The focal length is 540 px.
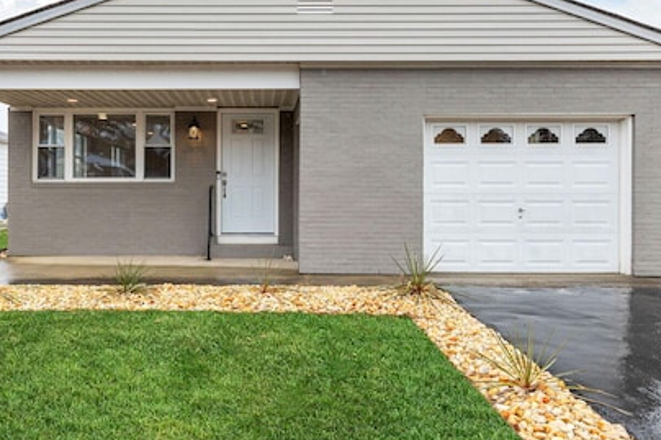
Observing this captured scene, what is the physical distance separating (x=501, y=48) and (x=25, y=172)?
26.8 feet

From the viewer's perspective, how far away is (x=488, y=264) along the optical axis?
8377 millimetres

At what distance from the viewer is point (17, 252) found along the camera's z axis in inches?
363

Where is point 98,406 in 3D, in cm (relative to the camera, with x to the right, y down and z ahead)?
(-144, 116, 333)

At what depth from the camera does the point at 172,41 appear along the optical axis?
7.29 m

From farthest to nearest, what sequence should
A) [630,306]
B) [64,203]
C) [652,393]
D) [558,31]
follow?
[64,203]
[558,31]
[630,306]
[652,393]

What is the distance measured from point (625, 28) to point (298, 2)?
15.0ft

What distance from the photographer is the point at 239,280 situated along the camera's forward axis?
738cm

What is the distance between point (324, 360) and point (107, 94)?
239 inches

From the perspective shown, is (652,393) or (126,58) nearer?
(652,393)

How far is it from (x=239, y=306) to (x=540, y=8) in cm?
590

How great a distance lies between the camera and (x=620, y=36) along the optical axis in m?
7.89

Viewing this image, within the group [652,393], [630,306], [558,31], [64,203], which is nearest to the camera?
[652,393]

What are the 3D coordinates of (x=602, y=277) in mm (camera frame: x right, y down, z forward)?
(3845, 787, 8282)

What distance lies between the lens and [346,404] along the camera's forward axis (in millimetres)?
3533

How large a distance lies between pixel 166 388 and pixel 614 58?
745 cm

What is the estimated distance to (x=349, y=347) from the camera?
182 inches

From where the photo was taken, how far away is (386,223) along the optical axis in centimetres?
797

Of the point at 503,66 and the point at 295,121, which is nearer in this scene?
the point at 503,66

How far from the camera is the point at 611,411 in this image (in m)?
3.69

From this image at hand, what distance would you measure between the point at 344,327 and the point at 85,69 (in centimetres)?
528

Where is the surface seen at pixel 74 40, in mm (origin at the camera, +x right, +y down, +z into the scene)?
(-3607, -2530, 7109)

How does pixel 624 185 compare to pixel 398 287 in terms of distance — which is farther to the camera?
pixel 624 185
